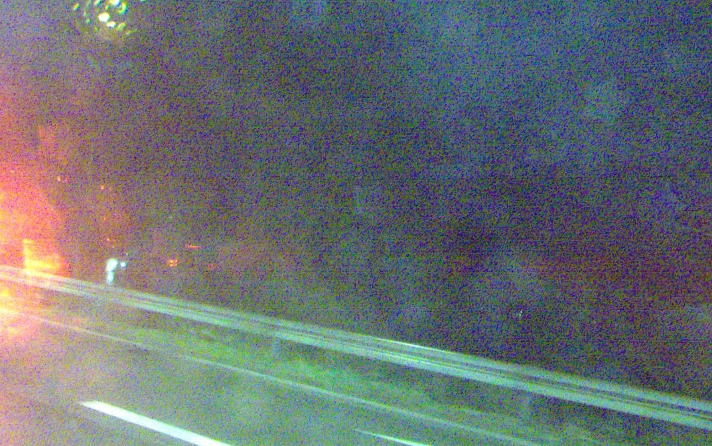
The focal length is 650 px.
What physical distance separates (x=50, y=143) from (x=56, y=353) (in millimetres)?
13001

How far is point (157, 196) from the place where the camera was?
1752cm

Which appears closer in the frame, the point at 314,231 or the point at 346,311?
the point at 346,311

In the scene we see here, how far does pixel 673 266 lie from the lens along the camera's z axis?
1656 cm

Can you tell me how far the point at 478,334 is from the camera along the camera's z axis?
93.1 feet

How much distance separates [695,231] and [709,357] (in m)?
2.44

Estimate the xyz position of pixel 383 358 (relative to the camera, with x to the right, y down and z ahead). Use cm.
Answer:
(38, 182, 906)

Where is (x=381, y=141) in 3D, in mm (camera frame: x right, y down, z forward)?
(550, -1720, 14759)

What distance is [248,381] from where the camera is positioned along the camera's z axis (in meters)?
9.45

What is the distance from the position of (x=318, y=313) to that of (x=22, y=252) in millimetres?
11366

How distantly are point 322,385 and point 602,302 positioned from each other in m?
7.44

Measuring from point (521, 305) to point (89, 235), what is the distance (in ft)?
55.4

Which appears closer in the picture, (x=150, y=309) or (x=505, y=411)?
(x=505, y=411)

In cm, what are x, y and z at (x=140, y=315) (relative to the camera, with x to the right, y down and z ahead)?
(-461, 190, 1377)

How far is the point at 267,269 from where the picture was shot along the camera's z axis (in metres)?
14.6

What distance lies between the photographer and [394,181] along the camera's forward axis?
55.4 feet

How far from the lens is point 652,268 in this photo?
644 inches

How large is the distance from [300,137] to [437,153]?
3.50 m

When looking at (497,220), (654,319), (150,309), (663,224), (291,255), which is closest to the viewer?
(150,309)

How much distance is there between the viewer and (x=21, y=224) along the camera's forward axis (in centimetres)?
2051

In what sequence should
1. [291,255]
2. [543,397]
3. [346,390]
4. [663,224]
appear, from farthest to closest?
[291,255] > [663,224] > [346,390] > [543,397]

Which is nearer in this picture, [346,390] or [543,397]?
[543,397]

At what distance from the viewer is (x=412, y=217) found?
50.0ft
